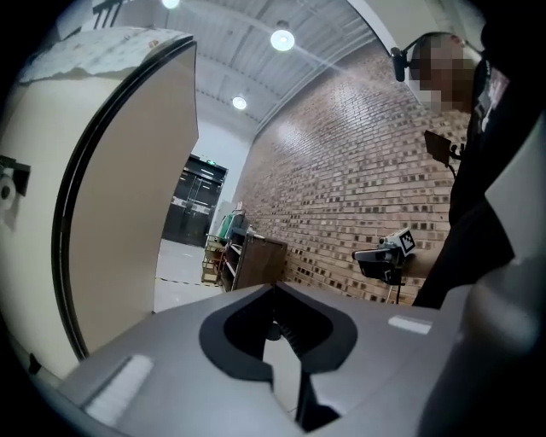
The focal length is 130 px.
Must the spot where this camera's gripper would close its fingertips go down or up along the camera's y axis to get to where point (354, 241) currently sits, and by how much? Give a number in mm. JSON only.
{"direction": "down", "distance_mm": 157}

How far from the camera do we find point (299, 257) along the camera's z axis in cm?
141.8

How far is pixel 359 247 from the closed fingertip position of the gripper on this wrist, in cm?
108.8

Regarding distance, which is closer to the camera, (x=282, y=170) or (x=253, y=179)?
(x=282, y=170)

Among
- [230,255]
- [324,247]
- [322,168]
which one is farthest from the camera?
[230,255]

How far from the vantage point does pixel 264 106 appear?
14.183 ft

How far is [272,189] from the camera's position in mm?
2436

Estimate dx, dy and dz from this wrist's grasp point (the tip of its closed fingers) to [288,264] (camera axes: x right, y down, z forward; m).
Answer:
(0.199, 0.530, 1.417)

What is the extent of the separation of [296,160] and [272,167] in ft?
2.67

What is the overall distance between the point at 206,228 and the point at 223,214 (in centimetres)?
110.9

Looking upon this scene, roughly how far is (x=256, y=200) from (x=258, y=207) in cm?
31.2

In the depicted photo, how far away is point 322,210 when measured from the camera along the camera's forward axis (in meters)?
1.35

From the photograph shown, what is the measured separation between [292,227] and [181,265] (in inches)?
96.89

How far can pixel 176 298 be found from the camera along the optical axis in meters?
1.26

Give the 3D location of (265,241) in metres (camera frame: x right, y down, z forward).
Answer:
(-0.065, 0.251, 1.319)

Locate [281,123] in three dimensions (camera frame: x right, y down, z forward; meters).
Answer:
(0.286, -2.692, 3.218)

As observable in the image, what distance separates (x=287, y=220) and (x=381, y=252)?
1.51 meters

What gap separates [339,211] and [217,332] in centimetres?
132.0

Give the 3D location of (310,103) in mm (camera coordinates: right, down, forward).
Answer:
(849, -2474, 2209)

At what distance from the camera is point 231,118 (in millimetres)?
4763

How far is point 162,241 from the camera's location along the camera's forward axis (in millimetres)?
3509

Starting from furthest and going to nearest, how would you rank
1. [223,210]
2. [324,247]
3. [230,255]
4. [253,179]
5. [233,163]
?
[233,163]
[223,210]
[253,179]
[230,255]
[324,247]

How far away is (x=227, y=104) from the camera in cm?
448.9

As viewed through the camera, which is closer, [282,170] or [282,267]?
[282,267]

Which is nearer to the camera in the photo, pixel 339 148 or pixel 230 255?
pixel 339 148

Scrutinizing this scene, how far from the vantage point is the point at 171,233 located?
3970mm

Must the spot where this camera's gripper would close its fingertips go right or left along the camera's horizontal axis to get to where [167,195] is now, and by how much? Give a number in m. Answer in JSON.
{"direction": "left", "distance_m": 0.832}
